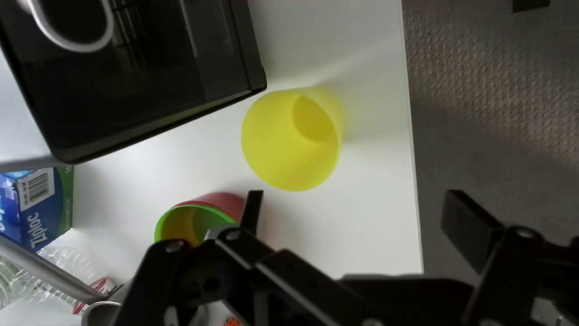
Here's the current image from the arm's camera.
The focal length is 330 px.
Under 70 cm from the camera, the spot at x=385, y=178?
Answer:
Yes.
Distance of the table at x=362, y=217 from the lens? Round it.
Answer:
34 cm.
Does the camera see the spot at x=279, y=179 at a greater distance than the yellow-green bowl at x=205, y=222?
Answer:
No.
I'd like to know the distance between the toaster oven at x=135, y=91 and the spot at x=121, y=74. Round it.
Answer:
1 cm.
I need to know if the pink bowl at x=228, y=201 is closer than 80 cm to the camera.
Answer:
Yes.
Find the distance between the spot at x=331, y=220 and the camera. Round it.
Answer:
35 cm.
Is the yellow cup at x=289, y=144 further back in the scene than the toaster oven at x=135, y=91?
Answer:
Yes.
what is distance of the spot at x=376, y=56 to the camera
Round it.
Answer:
28 cm.
